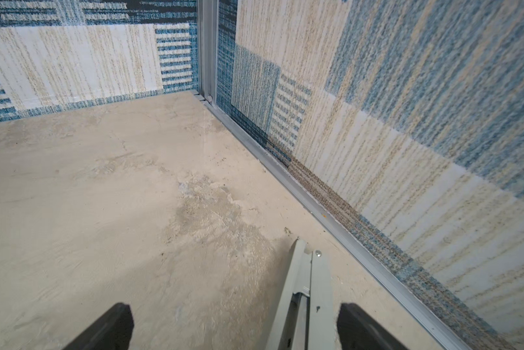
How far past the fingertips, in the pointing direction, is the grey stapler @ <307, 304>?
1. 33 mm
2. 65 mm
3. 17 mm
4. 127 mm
2.

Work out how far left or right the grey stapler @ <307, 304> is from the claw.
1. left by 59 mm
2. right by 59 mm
2.

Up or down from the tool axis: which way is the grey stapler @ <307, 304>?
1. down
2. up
1.

